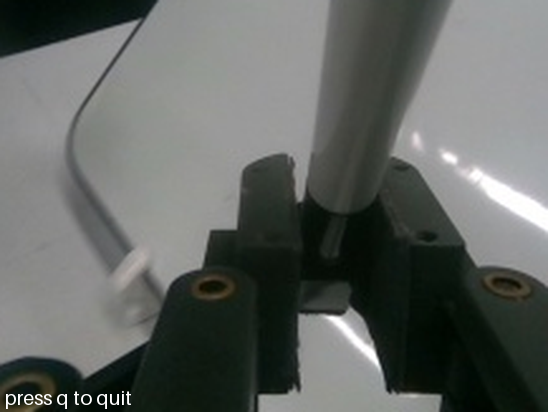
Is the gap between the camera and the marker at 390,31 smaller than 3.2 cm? nope
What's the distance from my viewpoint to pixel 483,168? 17.2 cm
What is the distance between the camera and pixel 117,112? 29.7 cm
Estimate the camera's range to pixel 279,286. 7.8 cm
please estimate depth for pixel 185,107 26.4 cm
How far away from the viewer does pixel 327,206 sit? 8.9 cm
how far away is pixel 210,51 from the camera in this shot 26.6 cm
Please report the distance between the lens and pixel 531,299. 6.8 cm
